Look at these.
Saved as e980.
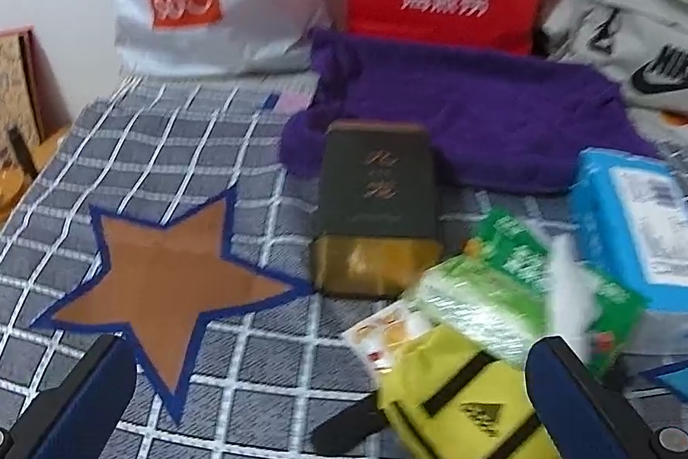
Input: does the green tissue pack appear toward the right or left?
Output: right
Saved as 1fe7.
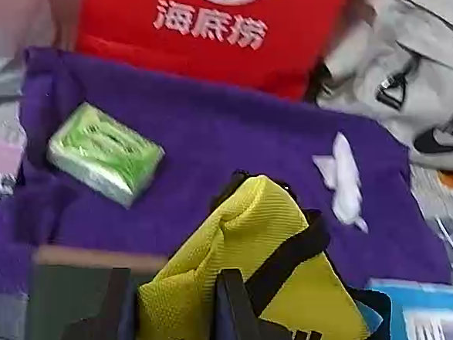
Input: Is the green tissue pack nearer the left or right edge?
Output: left
